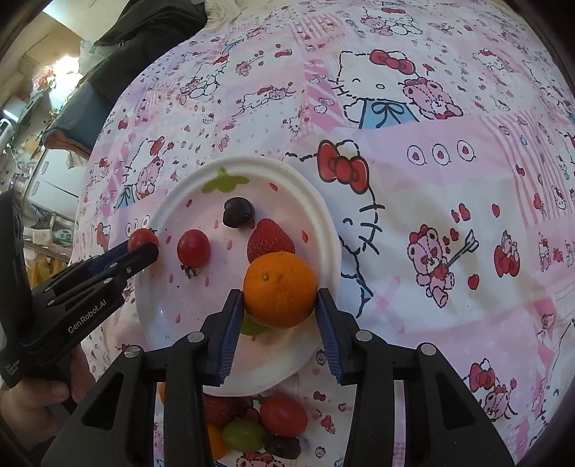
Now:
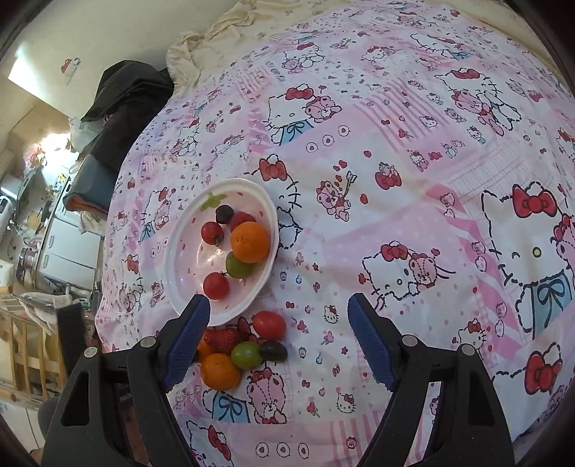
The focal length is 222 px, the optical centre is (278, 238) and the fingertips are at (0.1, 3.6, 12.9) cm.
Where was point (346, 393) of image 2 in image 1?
out of view
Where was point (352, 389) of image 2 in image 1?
out of view
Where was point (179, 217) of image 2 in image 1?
[169, 192]
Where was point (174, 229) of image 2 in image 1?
[159, 207]
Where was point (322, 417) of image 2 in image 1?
out of view
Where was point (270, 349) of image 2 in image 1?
[280, 446]
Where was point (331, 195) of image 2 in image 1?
[431, 253]
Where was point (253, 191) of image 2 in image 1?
[298, 191]
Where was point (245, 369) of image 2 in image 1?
[239, 448]
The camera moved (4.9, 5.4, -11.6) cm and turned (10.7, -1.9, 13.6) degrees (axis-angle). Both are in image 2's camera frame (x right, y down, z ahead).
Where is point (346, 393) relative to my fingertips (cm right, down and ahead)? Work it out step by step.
Match in image 1: out of view, so can't triangulate
Depth by eye ≈ 14.0 cm
Right of the camera ≈ 5.5 cm
Down from the camera ≈ 12.5 cm
Offset = (right, down, depth) − fingertips = (5.5, 12.5, 14.0) − (0.1, 3.6, 12.9) = (5.4, 8.9, 1.1) cm
Between the fingers? no
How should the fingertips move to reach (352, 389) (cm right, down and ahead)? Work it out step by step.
Match in image 1: out of view, so can't triangulate
Depth by eye ≈ 14.0 cm
Right of the camera ≈ 5.9 cm
Down from the camera ≈ 12.1 cm
Offset = (right, down, depth) − fingertips = (5.9, 12.1, 14.0) − (0.1, 3.6, 12.9) = (5.8, 8.5, 1.1) cm
Between the fingers? no
